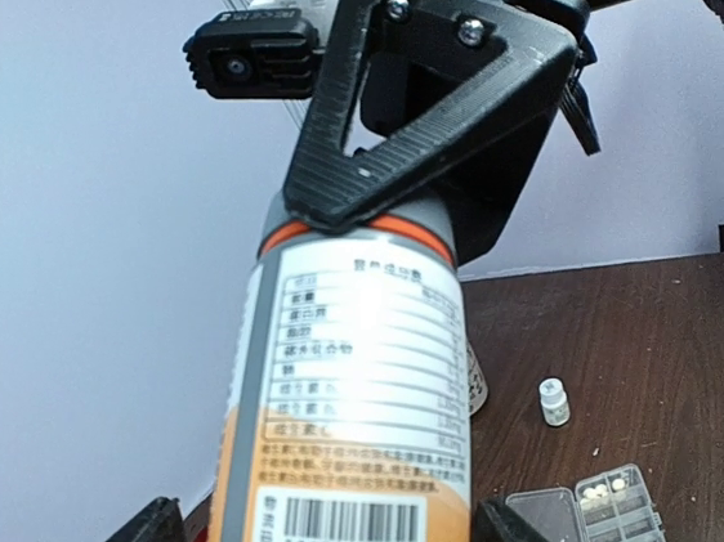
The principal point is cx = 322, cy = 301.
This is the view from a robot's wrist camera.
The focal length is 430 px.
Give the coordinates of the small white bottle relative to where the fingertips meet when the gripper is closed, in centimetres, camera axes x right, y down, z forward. (24.1, 4.7, 31.4)
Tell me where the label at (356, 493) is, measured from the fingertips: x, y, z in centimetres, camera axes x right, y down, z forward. (0.4, -2.2, -2.8)
